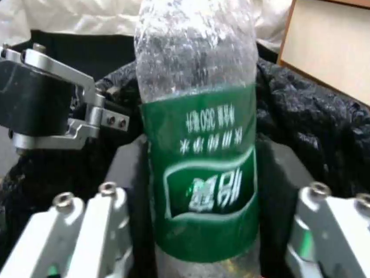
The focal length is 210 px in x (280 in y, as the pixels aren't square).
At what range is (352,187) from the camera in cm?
15.0

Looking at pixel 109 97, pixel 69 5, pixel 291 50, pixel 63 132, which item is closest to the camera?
pixel 63 132

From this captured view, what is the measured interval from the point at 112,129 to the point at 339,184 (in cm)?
17.6

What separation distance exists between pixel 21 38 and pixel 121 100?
44.9cm

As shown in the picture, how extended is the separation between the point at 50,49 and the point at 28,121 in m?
0.494

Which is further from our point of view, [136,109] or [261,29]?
[261,29]

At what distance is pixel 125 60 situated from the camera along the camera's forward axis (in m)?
0.596

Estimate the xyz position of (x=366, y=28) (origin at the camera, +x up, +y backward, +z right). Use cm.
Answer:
(19.4, -51.6, 42.6)

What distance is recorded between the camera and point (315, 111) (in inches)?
6.28

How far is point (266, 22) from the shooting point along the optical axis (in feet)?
2.334

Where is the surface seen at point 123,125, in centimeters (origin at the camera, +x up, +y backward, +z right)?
(0.8, -18.2, -5.3)

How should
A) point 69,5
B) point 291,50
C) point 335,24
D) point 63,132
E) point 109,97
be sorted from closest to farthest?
point 63,132 → point 109,97 → point 69,5 → point 335,24 → point 291,50

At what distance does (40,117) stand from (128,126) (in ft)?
0.232

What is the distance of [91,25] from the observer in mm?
511

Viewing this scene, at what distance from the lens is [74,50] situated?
540mm

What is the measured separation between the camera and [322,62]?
613 millimetres

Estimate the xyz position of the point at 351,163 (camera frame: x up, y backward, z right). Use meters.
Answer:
(-0.013, -0.151, 0.116)

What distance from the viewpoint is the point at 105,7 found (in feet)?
1.636

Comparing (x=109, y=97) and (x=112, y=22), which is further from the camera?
(x=112, y=22)

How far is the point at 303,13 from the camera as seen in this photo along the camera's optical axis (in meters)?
0.650

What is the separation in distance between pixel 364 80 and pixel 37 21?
772 millimetres

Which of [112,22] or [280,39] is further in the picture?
[280,39]

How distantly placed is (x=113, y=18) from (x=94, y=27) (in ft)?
0.162
